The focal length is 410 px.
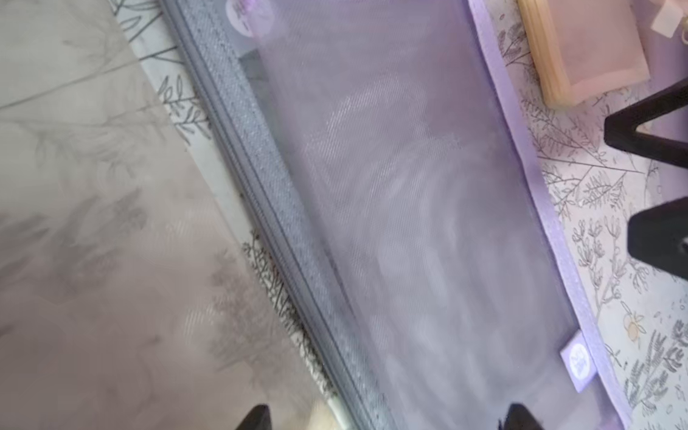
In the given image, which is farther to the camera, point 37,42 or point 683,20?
point 683,20

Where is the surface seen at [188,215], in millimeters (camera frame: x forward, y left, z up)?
(131, 46, 0)

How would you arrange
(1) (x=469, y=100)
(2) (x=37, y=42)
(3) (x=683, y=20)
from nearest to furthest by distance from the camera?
(2) (x=37, y=42), (1) (x=469, y=100), (3) (x=683, y=20)

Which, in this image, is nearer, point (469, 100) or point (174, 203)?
point (174, 203)

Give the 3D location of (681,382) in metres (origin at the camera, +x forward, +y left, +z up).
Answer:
(0.257, -0.229, -0.107)

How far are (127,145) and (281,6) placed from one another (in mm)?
68

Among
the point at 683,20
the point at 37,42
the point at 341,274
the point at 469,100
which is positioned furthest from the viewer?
the point at 683,20

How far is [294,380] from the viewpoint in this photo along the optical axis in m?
0.14

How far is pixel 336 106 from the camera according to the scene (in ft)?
0.50

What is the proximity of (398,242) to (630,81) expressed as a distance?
0.21 meters

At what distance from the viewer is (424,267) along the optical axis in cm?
16.5

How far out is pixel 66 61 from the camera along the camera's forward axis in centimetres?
12.0

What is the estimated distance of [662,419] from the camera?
243 mm

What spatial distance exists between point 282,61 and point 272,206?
4.8cm

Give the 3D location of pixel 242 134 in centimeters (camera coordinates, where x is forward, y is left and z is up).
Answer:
(13.8, 3.3, 2.5)

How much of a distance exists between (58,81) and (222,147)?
0.144 feet

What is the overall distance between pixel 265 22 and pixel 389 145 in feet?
0.20

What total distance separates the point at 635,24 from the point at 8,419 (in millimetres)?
358

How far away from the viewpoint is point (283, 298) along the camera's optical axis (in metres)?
0.14

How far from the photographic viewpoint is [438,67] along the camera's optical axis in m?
0.18

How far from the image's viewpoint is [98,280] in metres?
0.12

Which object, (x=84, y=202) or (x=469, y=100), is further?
(x=469, y=100)

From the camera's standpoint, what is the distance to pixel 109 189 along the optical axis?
0.402 feet
